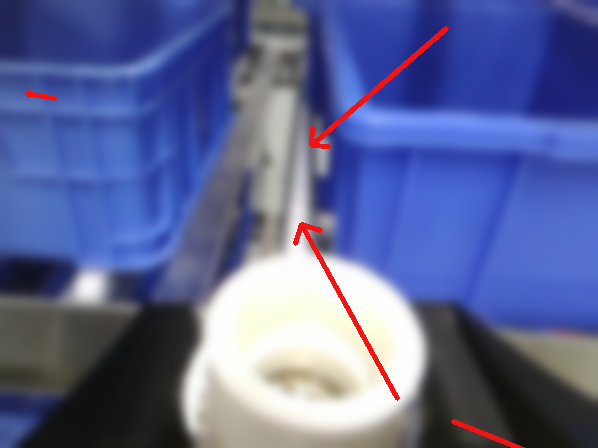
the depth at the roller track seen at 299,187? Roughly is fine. Roughly 20 inches
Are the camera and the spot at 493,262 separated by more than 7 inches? Yes
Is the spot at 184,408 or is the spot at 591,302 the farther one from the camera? The spot at 591,302
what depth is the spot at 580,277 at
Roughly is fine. Roughly 13 inches
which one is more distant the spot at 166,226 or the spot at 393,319 The spot at 166,226
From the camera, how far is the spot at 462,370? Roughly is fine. Roughly 3 inches
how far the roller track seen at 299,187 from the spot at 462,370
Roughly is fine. Roughly 17 inches
